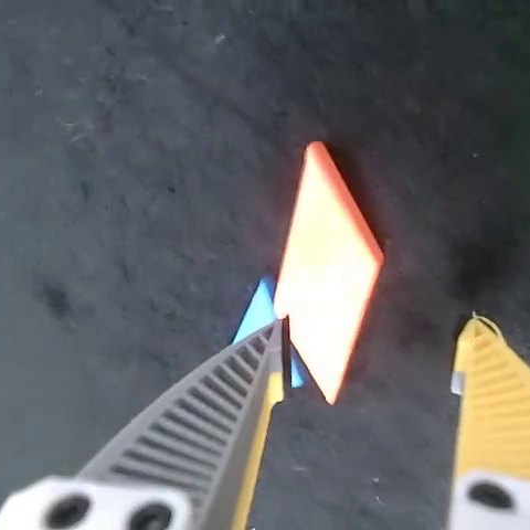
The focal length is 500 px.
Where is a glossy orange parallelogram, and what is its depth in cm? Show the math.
Pixel: (327, 277)
Endpoints: (280, 263), (375, 283)
Size in the image = sqrt((375 - 280)^2 + (283 - 263)^2) = 97 px
True size ≈ 2.7 cm
Distance from the camera = focal length * true size / size in the image = 500 * 2.7 / 97 = 13.9 cm
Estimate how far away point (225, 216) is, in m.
0.14
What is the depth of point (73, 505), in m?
0.07
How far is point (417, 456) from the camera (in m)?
0.15
